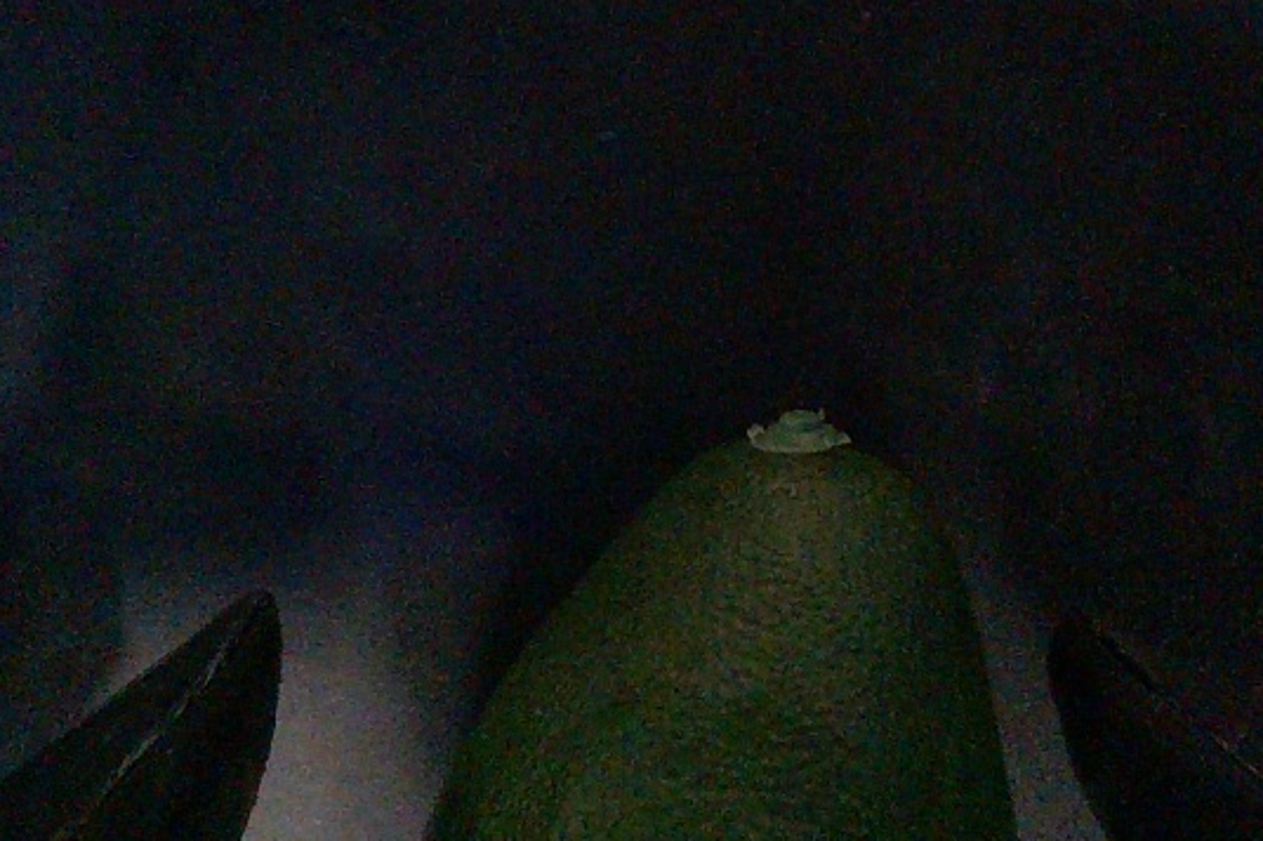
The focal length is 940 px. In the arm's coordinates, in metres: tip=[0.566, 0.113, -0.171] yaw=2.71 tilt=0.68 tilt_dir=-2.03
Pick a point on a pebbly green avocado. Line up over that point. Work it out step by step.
Pebbly green avocado: pixel (741, 740)
Going straight down, the gripper lands at: (661, 631)
Gap right in the image ≈ 0.003 m
Gap up in the image ≈ -0.005 m
Image right, in the arm's axes = (cos(yaw), sin(yaw)) = (cos(2.71), sin(2.71)) = (-0.908, 0.418)
Image up, in the arm's axes = (-sin(yaw), cos(yaw)) = (-0.418, -0.908)
Move = gap right · image right + gap up · image up = 0.003 · (-0.908, 0.418) + (-0.005) · (-0.418, -0.908) = (-0.001, 0.006) m
Goal = tip + move = (0.566, 0.113) + (-0.001, 0.006) = (0.565, 0.119) m
Length of the move = √((-0.001)² + 0.006²) = 0.006 m
Already lined up (within 0.02 m)? 0.006 < 0.02, so yes
